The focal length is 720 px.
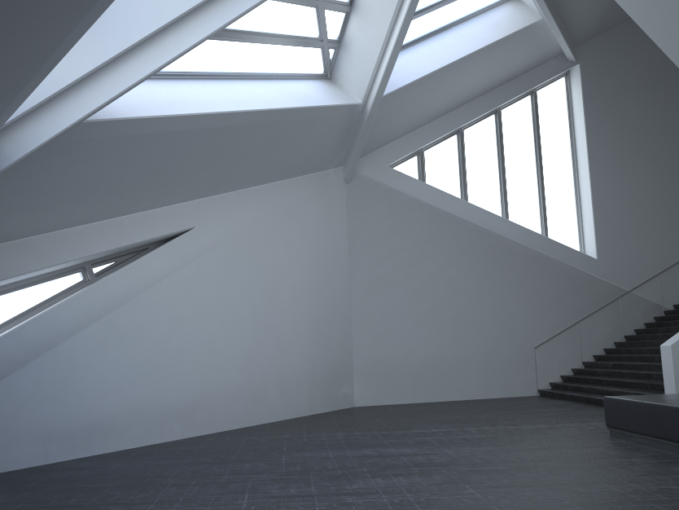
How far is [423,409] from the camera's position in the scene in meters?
16.3

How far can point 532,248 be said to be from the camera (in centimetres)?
2005

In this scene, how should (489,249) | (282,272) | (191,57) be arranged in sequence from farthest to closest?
1. (489,249)
2. (282,272)
3. (191,57)

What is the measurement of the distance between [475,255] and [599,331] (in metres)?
4.37

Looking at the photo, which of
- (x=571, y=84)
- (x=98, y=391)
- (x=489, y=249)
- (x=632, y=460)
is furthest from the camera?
(x=571, y=84)

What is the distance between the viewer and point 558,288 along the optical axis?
794 inches

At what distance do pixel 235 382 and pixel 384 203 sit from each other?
7127mm

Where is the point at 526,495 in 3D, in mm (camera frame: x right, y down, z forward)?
(1694, 2182, 6614)

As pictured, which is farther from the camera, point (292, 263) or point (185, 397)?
point (292, 263)

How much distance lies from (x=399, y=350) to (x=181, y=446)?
324 inches

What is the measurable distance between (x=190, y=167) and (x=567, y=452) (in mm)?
7433

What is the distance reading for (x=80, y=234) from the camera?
10.8 metres

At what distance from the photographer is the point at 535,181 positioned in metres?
21.1

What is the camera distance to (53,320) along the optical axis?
9958mm

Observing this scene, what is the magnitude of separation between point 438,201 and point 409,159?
4.88ft

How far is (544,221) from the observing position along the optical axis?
68.6ft

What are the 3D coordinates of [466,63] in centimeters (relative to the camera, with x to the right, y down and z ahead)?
(323, -485, 1831)

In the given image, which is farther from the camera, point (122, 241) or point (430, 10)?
point (430, 10)

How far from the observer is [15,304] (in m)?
10.2

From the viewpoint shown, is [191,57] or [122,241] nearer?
[122,241]

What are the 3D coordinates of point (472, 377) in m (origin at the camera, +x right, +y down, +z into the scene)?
(3.45, 3.18, 18.86)

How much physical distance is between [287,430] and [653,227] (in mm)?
14075

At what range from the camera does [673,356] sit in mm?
12812
